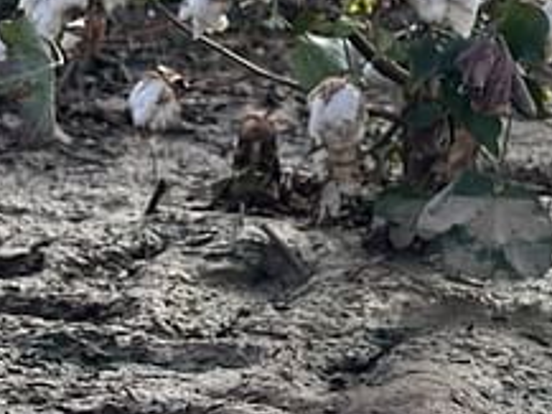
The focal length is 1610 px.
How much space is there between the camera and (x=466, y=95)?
192 centimetres

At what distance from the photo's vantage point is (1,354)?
6.22ft

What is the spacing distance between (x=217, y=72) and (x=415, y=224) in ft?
6.10

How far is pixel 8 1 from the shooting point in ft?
12.2

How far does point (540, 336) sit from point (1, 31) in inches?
30.9

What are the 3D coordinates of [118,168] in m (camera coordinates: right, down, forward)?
(-0.29, -0.07, 2.95)

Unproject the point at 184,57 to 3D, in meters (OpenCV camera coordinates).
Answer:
(-0.23, -0.38, 4.08)

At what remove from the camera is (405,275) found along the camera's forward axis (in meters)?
2.17

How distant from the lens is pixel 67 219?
2.57 meters

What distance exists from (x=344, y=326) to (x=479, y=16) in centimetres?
43

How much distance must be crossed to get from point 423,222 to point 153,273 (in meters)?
0.44

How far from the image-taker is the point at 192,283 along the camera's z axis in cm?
218

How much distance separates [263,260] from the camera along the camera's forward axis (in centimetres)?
226

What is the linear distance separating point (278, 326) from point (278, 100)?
163 centimetres

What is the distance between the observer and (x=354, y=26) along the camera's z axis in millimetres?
2078

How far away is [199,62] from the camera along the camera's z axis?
401 centimetres

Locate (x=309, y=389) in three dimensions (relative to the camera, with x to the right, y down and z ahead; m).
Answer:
(0.04, 0.20, 1.77)

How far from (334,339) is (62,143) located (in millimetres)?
1314
